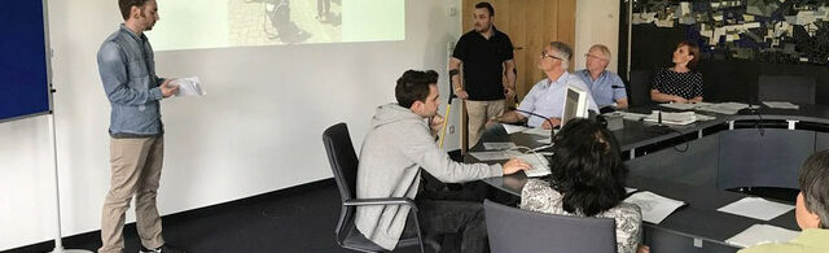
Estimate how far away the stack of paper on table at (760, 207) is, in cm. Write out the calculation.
Edge pixels: (716, 210), (794, 206)
Actual size ≈ 27.0 cm
Size in the image = √((794 - 716)² + (210 - 206)²) = 78 px
Focal length ≈ 780 px
Depth = focal length × actual size / size in the image = 780 × 27.0 / 78 = 270.0 cm
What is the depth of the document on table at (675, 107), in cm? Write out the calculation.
Edge pixels: (658, 105), (696, 106)
Actual size ≈ 25.5 cm
Size in the image = √((696 - 658)² + (106 - 105)²) = 38 px
Depth = focal length × actual size / size in the image = 780 × 25.5 / 38 = 523.4 cm
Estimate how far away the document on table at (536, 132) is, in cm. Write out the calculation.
Edge pixels: (522, 131), (551, 135)
Actual size ≈ 16.3 cm
Size in the image = √((551 - 522)² + (135 - 131)²) = 29 px
Depth = focal length × actual size / size in the image = 780 × 16.3 / 29 = 438.4 cm
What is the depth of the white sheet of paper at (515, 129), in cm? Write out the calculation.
Edge pixels: (502, 124), (529, 128)
Actual size ≈ 15.7 cm
Size in the image = √((529 - 502)² + (128 - 124)²) = 27 px
Depth = focal length × actual size / size in the image = 780 × 15.7 / 27 = 453.6 cm
